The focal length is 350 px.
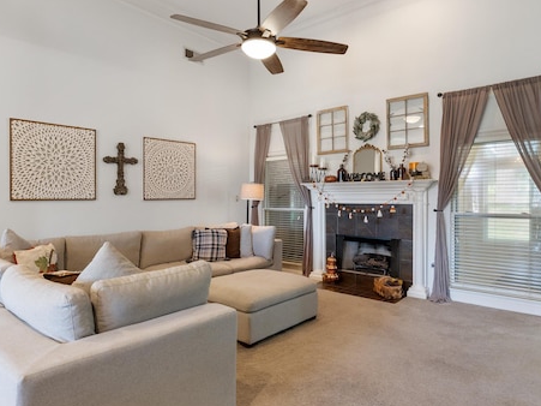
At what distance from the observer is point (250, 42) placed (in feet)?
9.50

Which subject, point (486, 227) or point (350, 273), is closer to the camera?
point (486, 227)

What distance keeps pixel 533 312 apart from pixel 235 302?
10.6 feet

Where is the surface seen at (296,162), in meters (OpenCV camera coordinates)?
(0.45, -0.67, 5.75)

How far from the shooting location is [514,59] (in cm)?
379

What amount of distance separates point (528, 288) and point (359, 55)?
146 inches

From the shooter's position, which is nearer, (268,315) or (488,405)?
(488,405)

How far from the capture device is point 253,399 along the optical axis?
7.29 ft

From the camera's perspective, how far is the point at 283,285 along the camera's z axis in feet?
11.1

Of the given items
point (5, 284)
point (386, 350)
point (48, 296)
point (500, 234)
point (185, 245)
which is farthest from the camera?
point (185, 245)

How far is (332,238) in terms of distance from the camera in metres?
5.35

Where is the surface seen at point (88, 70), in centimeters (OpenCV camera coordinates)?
(-227, -166, 444)

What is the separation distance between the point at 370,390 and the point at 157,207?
388cm

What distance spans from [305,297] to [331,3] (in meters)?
4.15

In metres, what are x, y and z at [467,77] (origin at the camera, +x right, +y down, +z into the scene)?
(2.38, -1.51, 4.10)

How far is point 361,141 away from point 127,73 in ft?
11.1

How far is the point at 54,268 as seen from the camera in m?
3.29

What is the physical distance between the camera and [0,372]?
1.32 m

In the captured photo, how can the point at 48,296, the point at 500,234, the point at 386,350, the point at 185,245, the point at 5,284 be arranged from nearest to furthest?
the point at 48,296
the point at 5,284
the point at 386,350
the point at 500,234
the point at 185,245

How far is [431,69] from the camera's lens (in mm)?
4387

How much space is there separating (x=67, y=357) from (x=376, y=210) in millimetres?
4152

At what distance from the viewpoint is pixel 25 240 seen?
11.8 ft

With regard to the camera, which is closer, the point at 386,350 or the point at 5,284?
the point at 5,284
